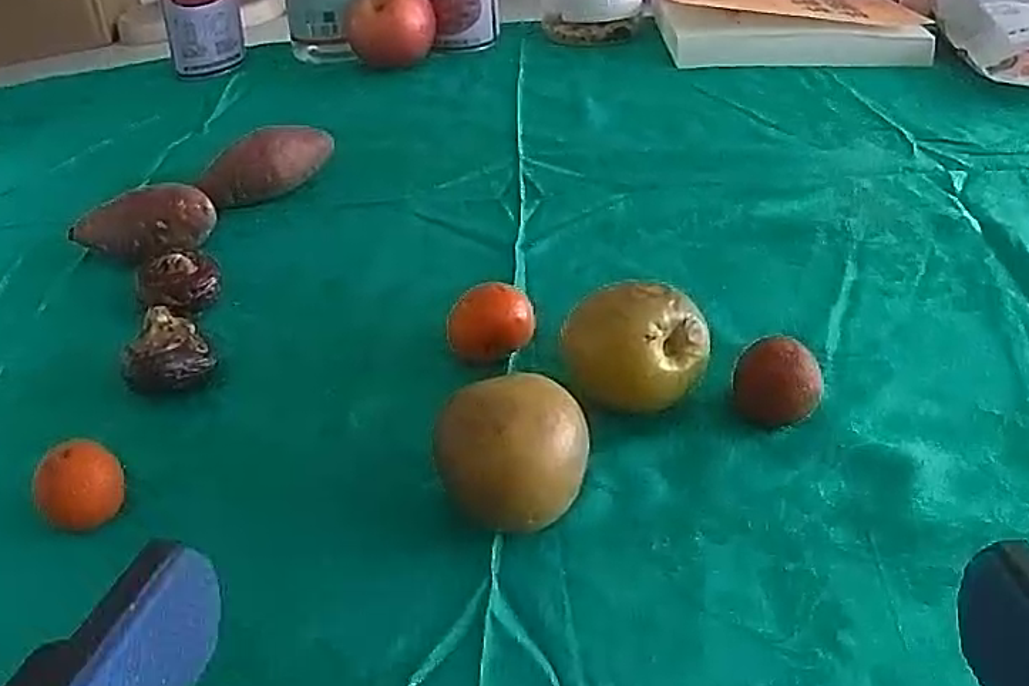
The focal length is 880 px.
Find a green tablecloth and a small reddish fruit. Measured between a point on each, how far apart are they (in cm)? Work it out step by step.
Green tablecloth: at (715, 199), depth: about 44.5 cm
Small reddish fruit: at (774, 380), depth: about 29.6 cm
Difference in the image plane: about 7.8 cm
Depth difference = 44.5 - 29.6 = 14.9 cm
Straight-line distance = sqrt(difference in the image plane^2 + depth difference^2) = sqrt(7.8^2 + 14.9^2) = 16.8 cm
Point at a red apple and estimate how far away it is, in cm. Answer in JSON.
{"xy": [390, 24], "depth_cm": 59.9}
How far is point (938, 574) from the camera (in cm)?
24.8
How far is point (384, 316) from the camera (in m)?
0.37
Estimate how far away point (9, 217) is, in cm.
46.2
